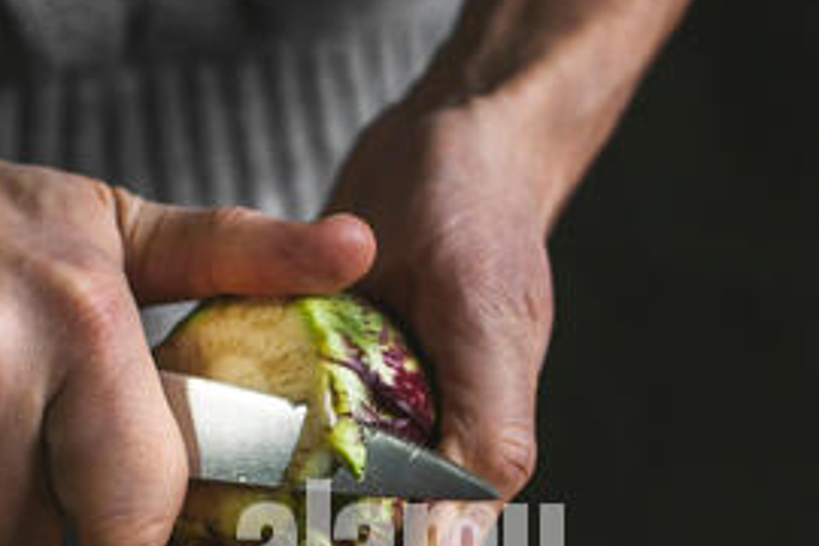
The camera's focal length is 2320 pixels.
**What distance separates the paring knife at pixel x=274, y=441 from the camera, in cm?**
51.9 cm or so.

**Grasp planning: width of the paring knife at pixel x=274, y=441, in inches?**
That'd be about 0.7 in.

